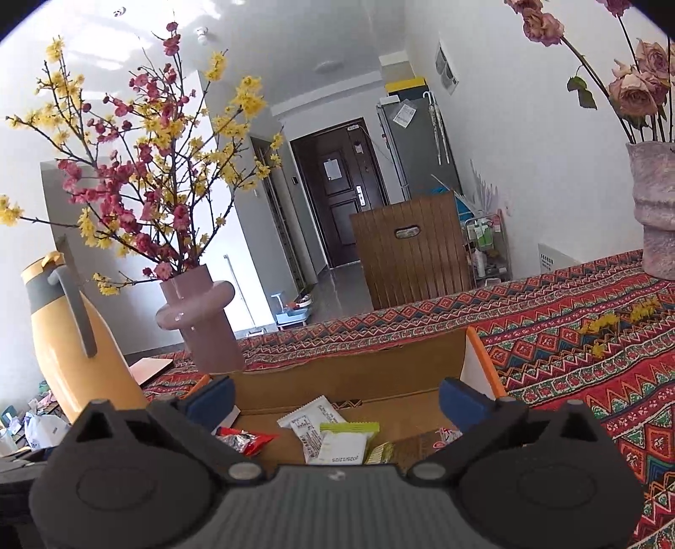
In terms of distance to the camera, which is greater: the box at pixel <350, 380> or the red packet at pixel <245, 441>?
the box

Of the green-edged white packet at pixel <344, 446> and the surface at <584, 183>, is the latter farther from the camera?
yes

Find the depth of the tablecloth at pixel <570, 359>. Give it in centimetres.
~28.3 centimetres

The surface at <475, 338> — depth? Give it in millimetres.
~274 millimetres

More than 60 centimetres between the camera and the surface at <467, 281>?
yes

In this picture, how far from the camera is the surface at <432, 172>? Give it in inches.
~105.4 inches

